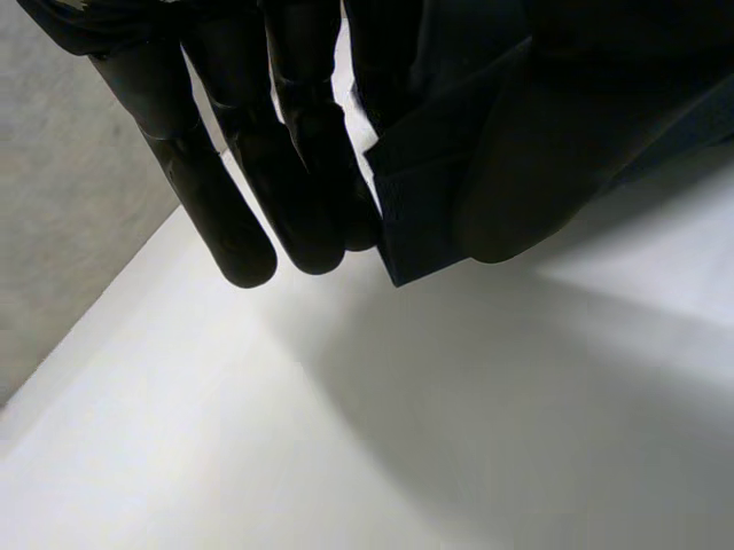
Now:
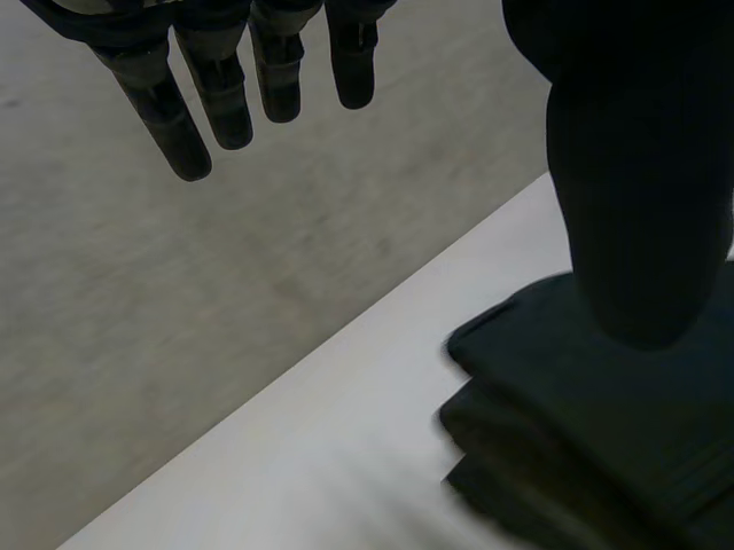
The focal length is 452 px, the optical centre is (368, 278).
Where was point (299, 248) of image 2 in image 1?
out of view
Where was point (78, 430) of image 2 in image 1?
[48, 190]
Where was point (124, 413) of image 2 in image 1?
[96, 164]
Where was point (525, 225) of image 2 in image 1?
out of view
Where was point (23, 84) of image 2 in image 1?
out of view
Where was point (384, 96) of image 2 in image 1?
out of view
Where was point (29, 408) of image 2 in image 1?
out of view
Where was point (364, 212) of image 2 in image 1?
out of view
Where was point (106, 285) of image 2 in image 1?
out of view
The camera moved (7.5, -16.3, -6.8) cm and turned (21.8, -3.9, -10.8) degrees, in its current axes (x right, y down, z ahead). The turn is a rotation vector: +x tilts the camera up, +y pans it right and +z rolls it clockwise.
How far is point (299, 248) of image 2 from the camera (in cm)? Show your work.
In image 1: out of view, so can't triangulate
Estimated depth ≈ 71.2 cm
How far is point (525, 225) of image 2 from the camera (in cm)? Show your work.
In image 1: out of view, so can't triangulate
Estimated depth ≈ 70.9 cm
